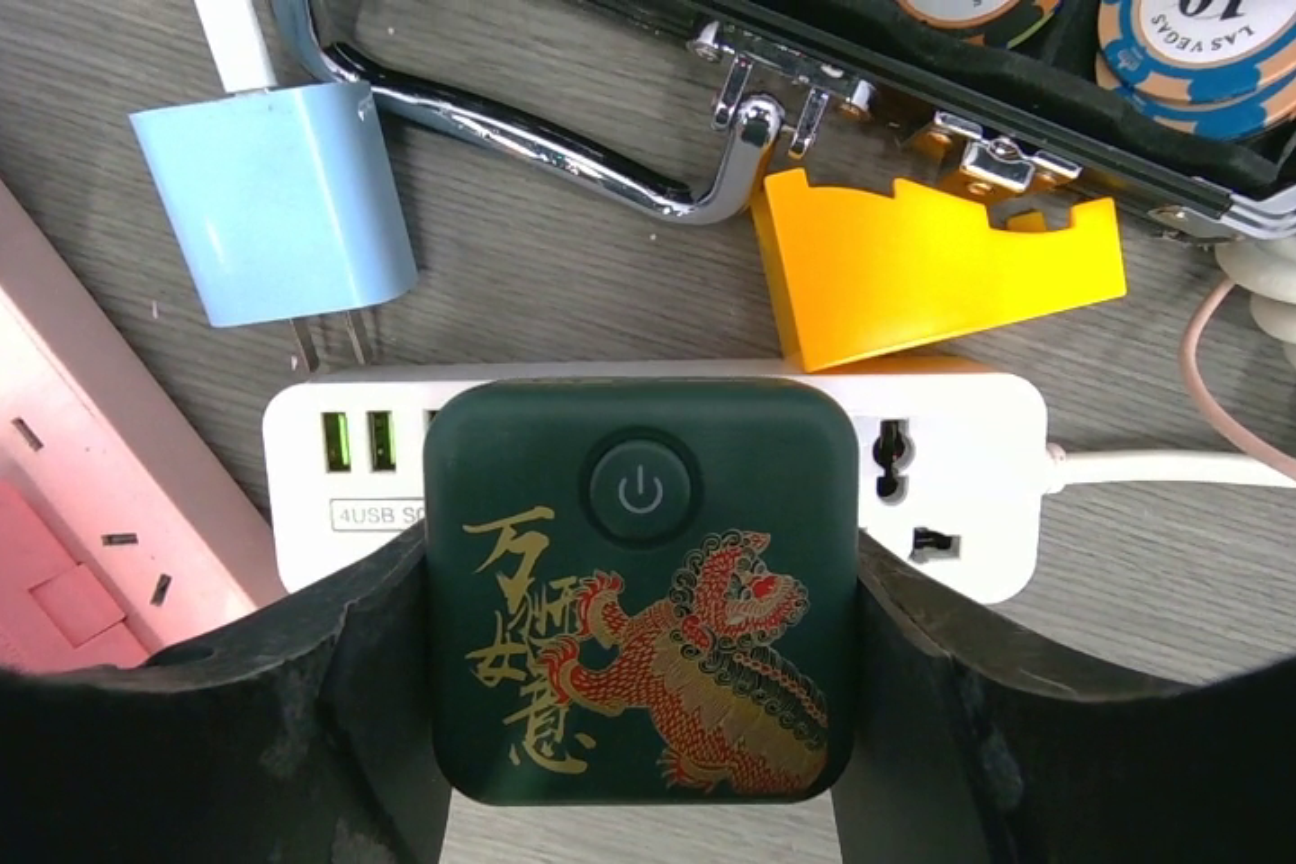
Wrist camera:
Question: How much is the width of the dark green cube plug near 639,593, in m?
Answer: 0.055 m

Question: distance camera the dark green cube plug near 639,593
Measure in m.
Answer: 0.098 m

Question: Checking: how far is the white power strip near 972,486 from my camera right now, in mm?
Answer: 153 mm

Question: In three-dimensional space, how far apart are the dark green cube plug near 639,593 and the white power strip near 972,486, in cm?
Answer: 8.5 cm

